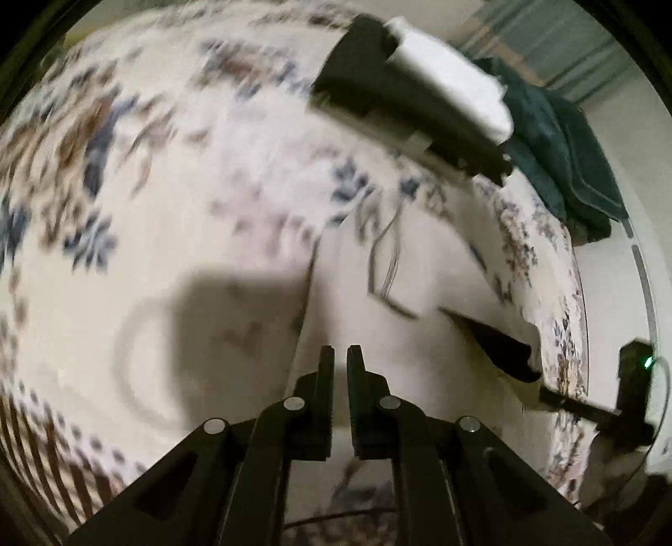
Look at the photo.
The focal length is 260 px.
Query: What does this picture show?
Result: It shows robot grippers working around a light beige garment laid out on a floral cloth, with folded fabrics nearby.
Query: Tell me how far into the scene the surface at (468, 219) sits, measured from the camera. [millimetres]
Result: About 389 mm from the camera.
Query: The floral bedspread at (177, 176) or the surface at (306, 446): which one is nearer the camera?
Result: The surface at (306, 446) is nearer.
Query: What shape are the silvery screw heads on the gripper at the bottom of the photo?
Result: They are round.
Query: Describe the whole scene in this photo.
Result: A black two-fingered gripper reaches over a surface covered in cream fabric with a floral pattern. A light beige garment lies in the middle, with a second dark robot arm reaching in to it from the right. Folded dark and white cloths and a dark teal cloth sit toward the top right.
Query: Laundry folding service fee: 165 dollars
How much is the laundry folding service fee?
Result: The fee is 165 dollars.
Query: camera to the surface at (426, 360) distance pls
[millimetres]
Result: 221 mm, roughly.
